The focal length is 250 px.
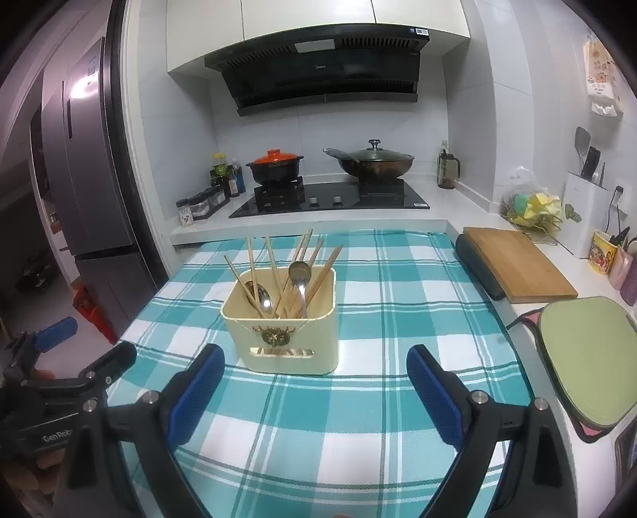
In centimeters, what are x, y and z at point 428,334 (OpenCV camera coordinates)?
(20.3, 10.4, 39.2)

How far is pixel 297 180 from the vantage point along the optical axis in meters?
1.011

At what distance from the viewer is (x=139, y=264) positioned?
886mm

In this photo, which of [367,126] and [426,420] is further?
[367,126]

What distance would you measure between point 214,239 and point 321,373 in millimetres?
668

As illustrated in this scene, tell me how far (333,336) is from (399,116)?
3.768 ft

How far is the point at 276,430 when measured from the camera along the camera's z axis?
11.20 inches

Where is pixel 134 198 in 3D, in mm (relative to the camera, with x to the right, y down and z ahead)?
(-661, -283, 687)

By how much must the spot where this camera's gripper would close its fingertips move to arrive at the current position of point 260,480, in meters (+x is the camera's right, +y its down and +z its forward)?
(-0.069, 0.219, 0.091)

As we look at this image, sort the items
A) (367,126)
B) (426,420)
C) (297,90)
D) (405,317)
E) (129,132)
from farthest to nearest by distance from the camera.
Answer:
(367,126) > (297,90) > (129,132) > (405,317) > (426,420)

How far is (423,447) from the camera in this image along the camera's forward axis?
23.3 cm

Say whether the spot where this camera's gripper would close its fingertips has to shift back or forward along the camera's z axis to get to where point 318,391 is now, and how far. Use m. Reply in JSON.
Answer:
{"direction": "forward", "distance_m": 0.204}

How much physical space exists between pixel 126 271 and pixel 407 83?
5.154ft

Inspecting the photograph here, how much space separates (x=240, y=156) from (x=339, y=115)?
56.8 cm

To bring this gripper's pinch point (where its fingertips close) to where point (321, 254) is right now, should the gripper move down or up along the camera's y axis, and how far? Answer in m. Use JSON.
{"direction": "up", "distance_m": 0.095}

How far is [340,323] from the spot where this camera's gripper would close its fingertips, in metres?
0.327

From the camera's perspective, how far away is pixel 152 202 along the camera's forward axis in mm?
736

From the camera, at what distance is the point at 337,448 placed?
10.02 inches

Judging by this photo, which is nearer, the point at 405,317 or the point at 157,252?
the point at 405,317

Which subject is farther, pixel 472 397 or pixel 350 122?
pixel 350 122

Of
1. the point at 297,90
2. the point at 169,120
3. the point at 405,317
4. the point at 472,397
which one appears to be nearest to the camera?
the point at 472,397

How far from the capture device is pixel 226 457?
24.6 cm

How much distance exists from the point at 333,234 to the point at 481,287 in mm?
463

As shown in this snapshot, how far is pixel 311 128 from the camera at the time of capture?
1075 mm

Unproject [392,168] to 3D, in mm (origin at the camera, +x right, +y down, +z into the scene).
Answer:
(284, -389, 800)

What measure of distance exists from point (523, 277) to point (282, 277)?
1.573ft

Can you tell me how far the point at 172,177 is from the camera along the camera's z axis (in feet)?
2.713
